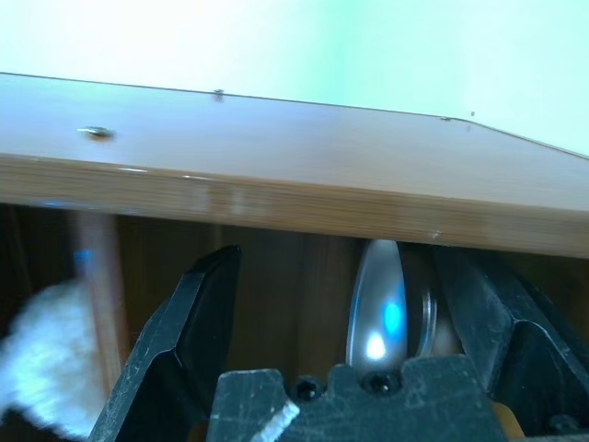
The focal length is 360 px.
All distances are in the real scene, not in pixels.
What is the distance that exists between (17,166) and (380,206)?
0.08m

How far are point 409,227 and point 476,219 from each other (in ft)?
0.04

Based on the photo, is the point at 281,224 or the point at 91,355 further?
the point at 91,355

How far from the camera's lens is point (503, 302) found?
7.5cm

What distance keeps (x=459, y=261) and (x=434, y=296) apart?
2.0 cm

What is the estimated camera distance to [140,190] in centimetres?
7.8

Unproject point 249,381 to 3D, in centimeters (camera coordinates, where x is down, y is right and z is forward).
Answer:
(2.7, -0.7, 6.2)

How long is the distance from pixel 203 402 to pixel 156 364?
0.02m

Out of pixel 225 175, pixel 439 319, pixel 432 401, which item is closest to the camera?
pixel 432 401

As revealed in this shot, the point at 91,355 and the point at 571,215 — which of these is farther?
the point at 91,355

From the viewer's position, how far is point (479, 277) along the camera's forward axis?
3.31 inches

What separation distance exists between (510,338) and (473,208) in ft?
0.09

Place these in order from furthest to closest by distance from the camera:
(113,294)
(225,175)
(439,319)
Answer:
(113,294) > (439,319) > (225,175)

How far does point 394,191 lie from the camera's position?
78 mm

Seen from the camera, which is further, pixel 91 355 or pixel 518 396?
pixel 91 355

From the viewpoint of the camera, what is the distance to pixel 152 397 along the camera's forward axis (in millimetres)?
67

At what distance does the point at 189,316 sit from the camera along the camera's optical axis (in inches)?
3.01

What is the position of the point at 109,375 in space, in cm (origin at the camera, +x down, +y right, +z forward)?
(6.6, -7.8, 15.6)

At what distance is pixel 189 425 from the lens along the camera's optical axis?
7.8cm

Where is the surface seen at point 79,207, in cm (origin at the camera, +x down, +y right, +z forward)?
(-0.4, -4.7, 8.0)

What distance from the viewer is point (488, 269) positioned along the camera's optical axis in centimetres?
8.5

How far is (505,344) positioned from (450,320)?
31 mm

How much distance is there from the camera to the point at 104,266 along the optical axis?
13.8 centimetres
